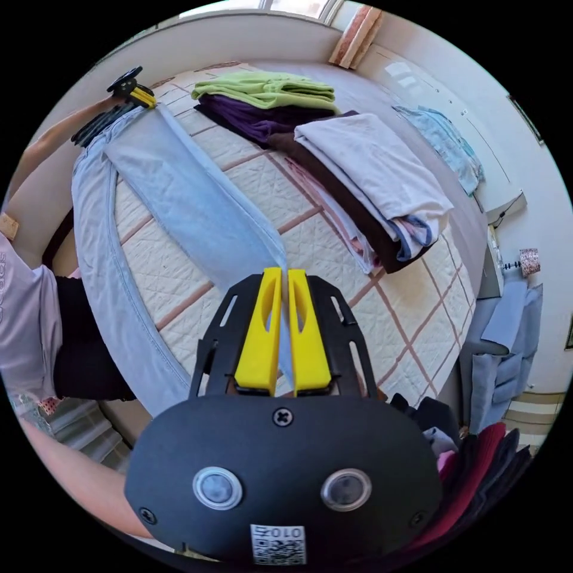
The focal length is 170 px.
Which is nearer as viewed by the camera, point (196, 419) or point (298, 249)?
point (196, 419)

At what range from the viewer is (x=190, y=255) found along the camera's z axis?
0.831 ft

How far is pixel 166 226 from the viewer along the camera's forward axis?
247 mm

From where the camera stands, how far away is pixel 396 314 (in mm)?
326

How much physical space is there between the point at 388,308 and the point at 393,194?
230 mm

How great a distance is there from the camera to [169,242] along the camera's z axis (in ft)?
0.811

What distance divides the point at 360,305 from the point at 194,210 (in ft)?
1.197

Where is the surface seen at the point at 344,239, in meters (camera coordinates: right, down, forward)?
(0.115, -0.107, 0.313)

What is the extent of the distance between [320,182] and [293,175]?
0.101 metres

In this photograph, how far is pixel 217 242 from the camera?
269 millimetres

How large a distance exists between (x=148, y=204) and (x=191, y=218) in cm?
11.6

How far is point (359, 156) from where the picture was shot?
19.4cm

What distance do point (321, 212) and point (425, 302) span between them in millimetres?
351

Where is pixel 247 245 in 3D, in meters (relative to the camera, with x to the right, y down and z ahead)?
(-0.066, -0.080, 0.270)

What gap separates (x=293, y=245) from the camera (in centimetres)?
29.4

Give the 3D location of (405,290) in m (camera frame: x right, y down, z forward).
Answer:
(0.281, -0.006, 0.340)

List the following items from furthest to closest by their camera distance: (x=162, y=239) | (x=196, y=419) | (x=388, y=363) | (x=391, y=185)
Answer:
(x=388, y=363)
(x=162, y=239)
(x=391, y=185)
(x=196, y=419)

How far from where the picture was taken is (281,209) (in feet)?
0.974

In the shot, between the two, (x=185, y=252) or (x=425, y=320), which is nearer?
(x=185, y=252)

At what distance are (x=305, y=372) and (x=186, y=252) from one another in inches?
10.97

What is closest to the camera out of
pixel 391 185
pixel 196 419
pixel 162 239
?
pixel 196 419

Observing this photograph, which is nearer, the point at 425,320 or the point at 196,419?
the point at 196,419

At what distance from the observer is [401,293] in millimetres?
336
